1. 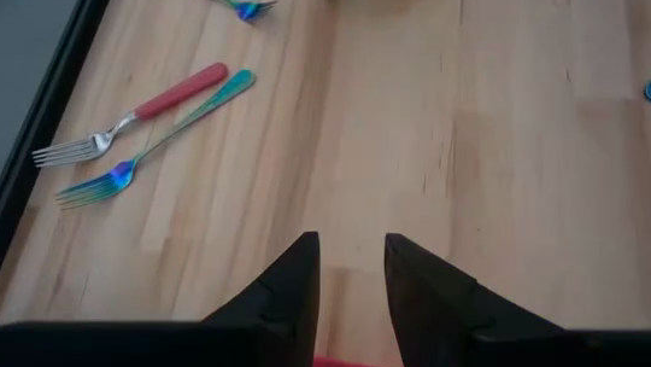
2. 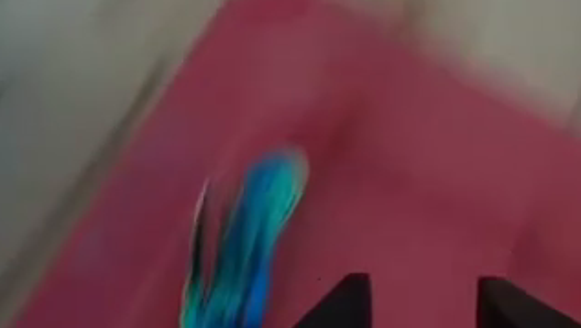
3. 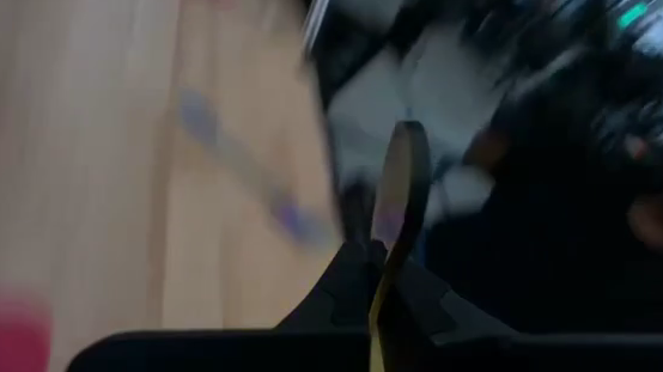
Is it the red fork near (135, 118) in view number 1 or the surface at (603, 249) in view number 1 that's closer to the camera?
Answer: the surface at (603, 249) in view number 1
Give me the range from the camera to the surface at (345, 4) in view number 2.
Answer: 9.3 inches
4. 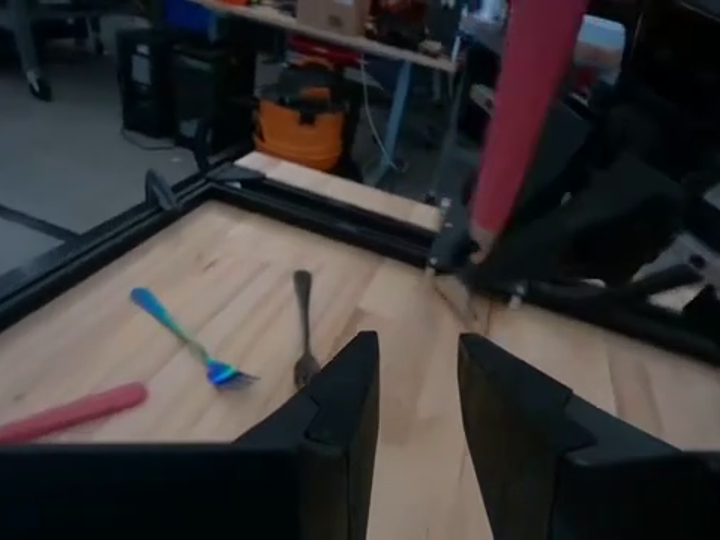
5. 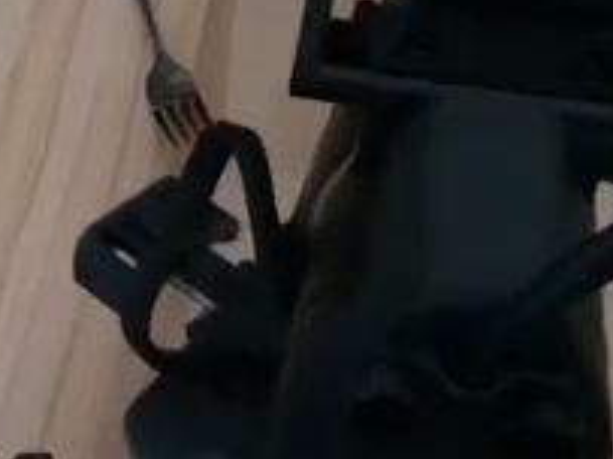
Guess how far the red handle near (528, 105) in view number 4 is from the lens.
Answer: 5.4 inches
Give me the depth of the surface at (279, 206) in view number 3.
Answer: 16.4 inches
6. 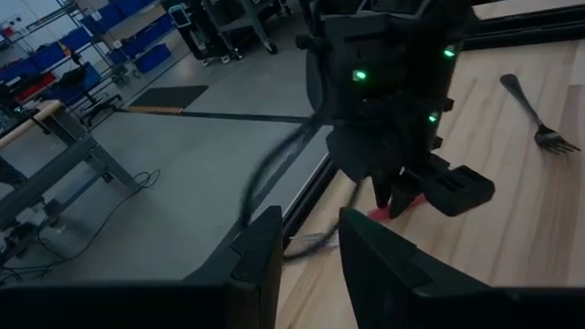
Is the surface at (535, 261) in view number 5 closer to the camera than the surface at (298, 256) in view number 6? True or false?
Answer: true
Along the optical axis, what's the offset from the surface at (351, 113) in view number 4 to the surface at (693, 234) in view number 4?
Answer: -101.6 inches
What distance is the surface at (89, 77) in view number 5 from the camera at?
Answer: 19.7 inches
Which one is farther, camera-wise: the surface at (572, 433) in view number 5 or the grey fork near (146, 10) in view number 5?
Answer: the grey fork near (146, 10) in view number 5
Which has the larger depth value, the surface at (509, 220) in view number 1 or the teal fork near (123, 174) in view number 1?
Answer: the teal fork near (123, 174) in view number 1
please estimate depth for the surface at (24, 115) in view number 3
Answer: 11.5 inches
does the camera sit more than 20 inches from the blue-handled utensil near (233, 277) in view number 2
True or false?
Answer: false
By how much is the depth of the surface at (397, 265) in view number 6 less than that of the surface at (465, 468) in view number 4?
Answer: 12.1 inches
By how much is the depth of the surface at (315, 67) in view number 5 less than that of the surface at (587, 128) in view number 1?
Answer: 3.9 inches
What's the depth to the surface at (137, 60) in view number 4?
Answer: 107.3 inches
